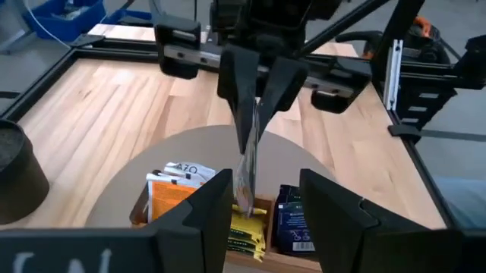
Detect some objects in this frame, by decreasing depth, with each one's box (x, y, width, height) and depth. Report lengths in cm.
- blue plastic bin: [103, 9, 49, 16]; 224.4 cm
- blue plastic bin: [24, 0, 82, 42]; 211.9 cm
- round gray mat: [86, 125, 249, 103]; 42.0 cm
- dark plant pot: [0, 120, 49, 104]; 30.5 cm
- dark blue tea packet: [273, 185, 42, 71]; 29.1 cm
- orange and white packet: [147, 174, 57, 49]; 28.5 cm
- yellow tea packet: [231, 212, 33, 30]; 27.9 cm
- yellow tea packet: [227, 246, 37, 16]; 25.4 cm

